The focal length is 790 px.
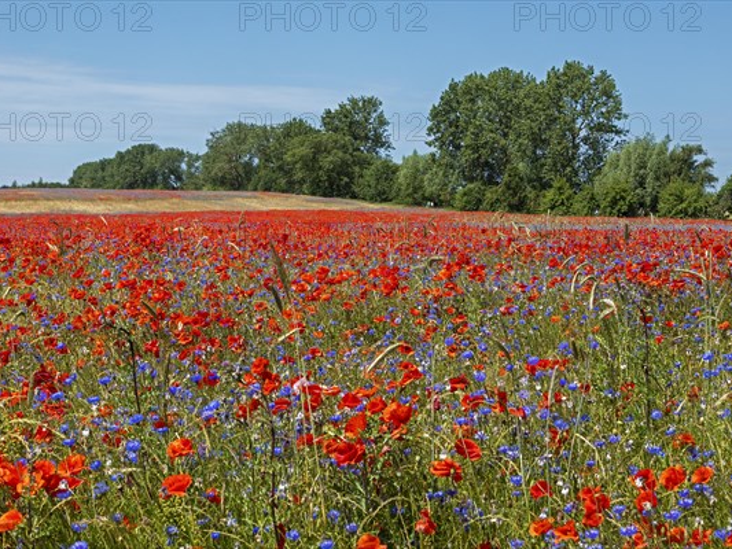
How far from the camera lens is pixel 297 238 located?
500 inches

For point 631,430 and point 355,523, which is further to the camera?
point 631,430

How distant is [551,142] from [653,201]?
36.3 feet

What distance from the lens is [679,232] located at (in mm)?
12764

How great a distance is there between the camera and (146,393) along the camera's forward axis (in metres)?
4.11

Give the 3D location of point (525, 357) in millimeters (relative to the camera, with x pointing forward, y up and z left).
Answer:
(4803, -508, -975)

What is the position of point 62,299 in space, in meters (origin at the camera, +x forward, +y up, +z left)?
(7.26, -0.23, 2.79)

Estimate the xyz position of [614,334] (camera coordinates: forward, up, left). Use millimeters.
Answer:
(5191, -396, -1646)

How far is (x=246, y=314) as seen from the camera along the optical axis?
6068 mm

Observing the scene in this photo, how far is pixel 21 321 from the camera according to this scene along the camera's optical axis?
19.4ft

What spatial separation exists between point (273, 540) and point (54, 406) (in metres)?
1.58

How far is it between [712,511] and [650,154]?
58.1 metres

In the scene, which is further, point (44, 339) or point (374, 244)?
point (374, 244)

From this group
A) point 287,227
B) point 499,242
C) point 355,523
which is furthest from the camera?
point 287,227

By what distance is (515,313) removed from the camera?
20.3 feet

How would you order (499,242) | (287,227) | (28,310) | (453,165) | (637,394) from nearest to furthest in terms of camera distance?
(637,394)
(28,310)
(499,242)
(287,227)
(453,165)

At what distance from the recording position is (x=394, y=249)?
9.56 m

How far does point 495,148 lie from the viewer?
61187mm

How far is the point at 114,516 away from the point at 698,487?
1938 millimetres

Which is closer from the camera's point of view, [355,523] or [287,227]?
[355,523]

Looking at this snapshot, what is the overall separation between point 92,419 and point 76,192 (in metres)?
50.6

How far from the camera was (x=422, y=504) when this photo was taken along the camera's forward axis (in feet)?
9.11

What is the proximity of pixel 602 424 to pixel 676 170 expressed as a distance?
5867 centimetres
